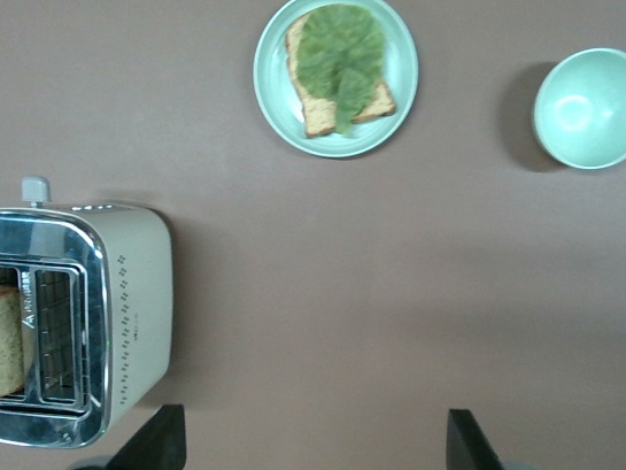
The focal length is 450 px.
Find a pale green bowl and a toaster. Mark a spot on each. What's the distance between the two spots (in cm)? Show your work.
Pale green bowl: pixel (594, 108), depth ≈ 54.9 cm
Toaster: pixel (71, 316), depth ≈ 44.6 cm
Difference across the image ≈ 63.5 cm
Depth difference = 54.9 − 44.6 = 10.3 cm
Straight-line distance = √(difference across the image² + depth difference²) = √(63.5² + 10.3²) = 64.3 cm
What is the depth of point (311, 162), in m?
0.583
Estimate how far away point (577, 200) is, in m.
0.582
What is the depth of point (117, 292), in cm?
45.9
